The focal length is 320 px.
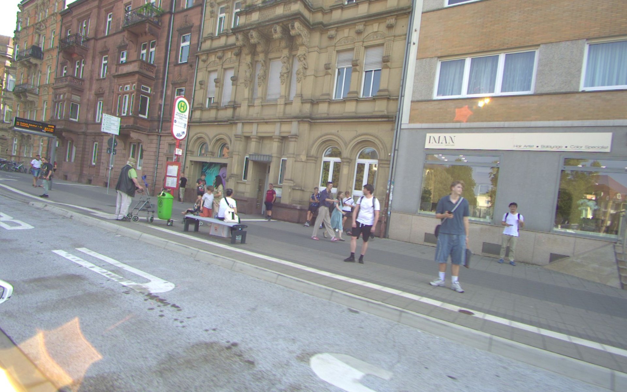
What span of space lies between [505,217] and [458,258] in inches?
221

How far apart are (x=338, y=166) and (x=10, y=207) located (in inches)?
537

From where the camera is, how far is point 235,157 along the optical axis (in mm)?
17386

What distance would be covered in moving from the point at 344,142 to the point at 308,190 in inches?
109

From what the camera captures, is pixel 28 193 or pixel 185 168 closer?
pixel 28 193

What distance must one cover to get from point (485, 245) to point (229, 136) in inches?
547

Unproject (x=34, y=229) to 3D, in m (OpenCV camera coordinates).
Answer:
(-6.32, 0.53, 7.27)

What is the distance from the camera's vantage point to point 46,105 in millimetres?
32630

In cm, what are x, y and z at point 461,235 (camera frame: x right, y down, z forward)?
(258, 52, 567)

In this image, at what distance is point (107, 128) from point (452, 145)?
1882 cm

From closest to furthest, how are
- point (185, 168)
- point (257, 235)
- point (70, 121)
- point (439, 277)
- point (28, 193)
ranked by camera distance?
point (439, 277), point (257, 235), point (28, 193), point (185, 168), point (70, 121)

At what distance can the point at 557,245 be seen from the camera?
33.1ft

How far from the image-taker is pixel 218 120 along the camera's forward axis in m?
18.9

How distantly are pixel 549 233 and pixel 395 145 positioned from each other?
19.7 feet

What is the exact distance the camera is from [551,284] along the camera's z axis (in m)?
7.71

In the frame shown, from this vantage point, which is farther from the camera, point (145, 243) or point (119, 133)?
point (119, 133)

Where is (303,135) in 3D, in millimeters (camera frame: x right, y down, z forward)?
(-539, -3144, 15265)

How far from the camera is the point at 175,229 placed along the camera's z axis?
877 cm

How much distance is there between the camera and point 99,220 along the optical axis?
8.49 m

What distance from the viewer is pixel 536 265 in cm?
1037

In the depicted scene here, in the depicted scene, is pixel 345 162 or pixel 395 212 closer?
pixel 395 212

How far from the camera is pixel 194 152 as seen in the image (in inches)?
797

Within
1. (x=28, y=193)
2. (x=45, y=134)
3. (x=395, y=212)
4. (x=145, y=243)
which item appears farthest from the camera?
(x=45, y=134)
